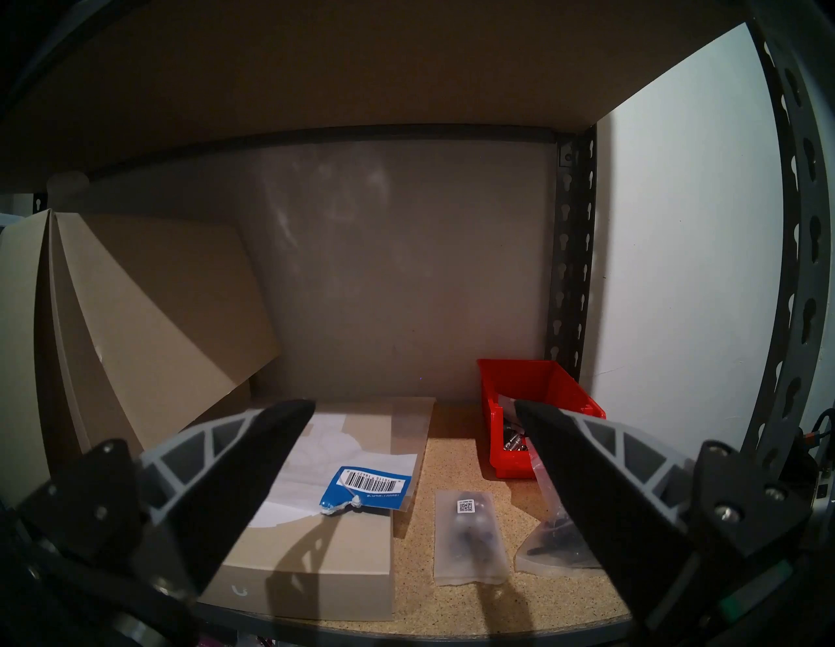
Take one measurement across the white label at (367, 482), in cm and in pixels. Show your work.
Physical size ≈ 4.5 cm
Endpoints: (339, 477), (402, 489)
Size in pixels = √((402 - 339)² + (489 - 477)²) = 64 px
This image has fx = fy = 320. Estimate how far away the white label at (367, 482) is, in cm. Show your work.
Depth = focal length × physical size / size in pixels = 320 × 4.5 / 64 = 22.5 cm
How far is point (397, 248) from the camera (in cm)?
42.6
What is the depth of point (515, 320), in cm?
43.9
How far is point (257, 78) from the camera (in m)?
0.23
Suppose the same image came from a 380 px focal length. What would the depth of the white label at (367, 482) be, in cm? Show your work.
Depth = focal length × physical size / size in pixels = 380 × 4.5 / 64 = 26.7 cm
